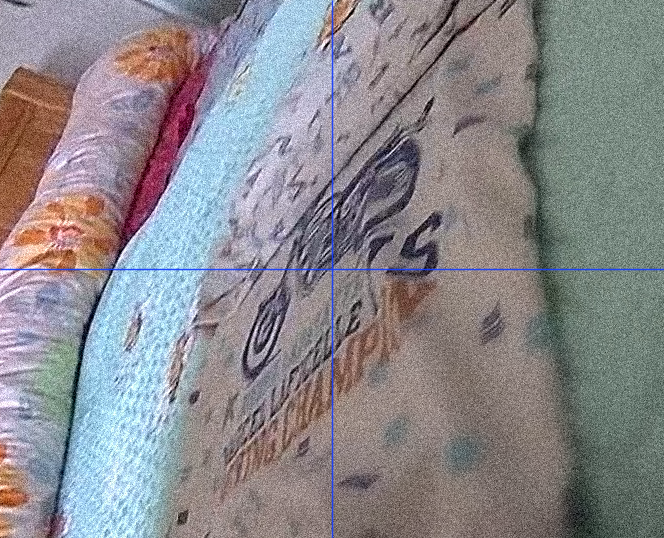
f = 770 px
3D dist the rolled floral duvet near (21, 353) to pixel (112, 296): 0.206 meters.
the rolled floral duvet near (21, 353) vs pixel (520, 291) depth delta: 1.042 meters.
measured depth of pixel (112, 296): 1.382 meters.
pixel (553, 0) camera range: 0.279 meters.
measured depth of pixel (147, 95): 1.696 meters.
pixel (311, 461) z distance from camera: 0.295 meters.
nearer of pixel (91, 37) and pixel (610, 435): Pixel (610, 435).
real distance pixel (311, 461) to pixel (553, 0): 0.202 meters.
